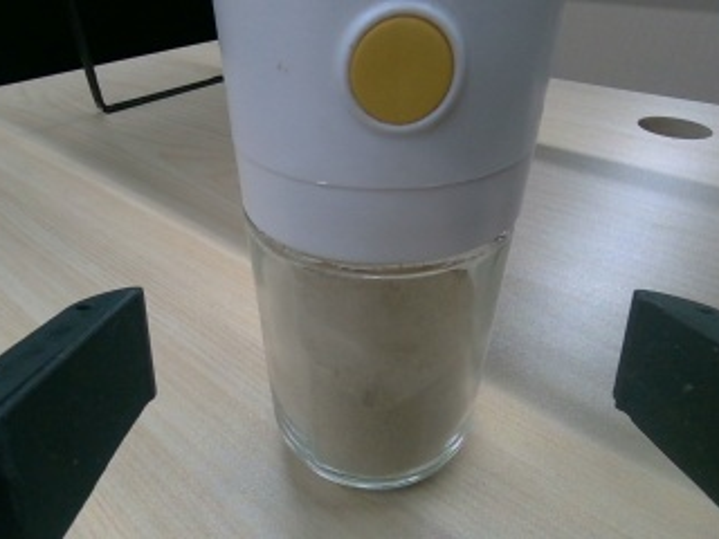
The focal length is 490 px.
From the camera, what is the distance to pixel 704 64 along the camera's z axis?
1.289 metres

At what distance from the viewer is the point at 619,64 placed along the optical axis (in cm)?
140.2

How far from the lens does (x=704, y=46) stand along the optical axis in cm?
127.4

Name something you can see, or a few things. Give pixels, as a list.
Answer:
- white-capped shaker (385,241)

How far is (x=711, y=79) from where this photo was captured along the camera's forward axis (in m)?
1.295

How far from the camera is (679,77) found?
133.0 cm

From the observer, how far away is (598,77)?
1449 mm
